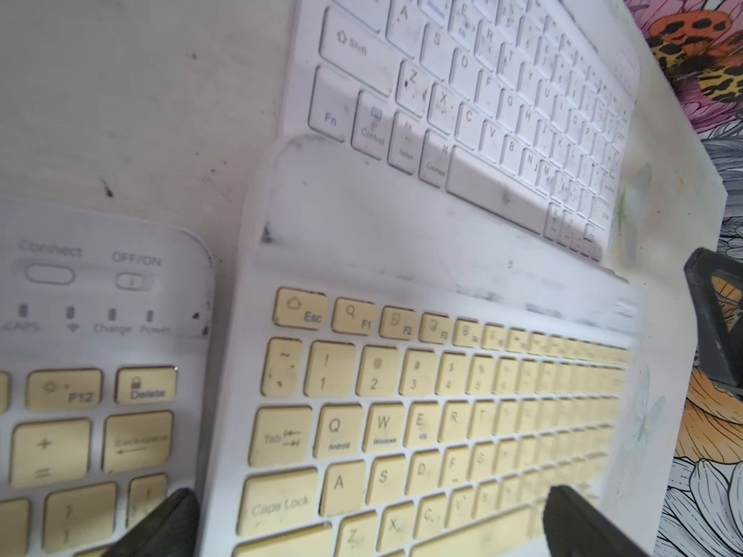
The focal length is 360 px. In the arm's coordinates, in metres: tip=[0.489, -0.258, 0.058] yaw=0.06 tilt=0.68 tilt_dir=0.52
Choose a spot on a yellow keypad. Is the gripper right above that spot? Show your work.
Yellow keypad: at (429, 418)
Where the gripper would land: (346, 478)
Error right in the picture: about 0.035 m
Error up in the picture: about 0.008 m
Picture right, in the arm's axes = (cos(yaw), sin(yaw)) = (cos(0.06), sin(0.06)) = (0.998, 0.060)
Picture up, in the arm's axes = (-sin(yaw), cos(yaw)) = (-0.060, 0.998)
Move = error right * picture right + error up * picture up = 0.035 * (0.998, 0.060) + 0.008 * (-0.060, 0.998) = (0.034, 0.010) m
Target = tip + move = (0.489, -0.258) + (0.034, 0.010) = (0.523, -0.248) m
Distance to move = sqrt(0.034^2 + 0.010^2) = 0.035 m
Lined up (within 0.02 m)? 0.035 >= 0.02, so no
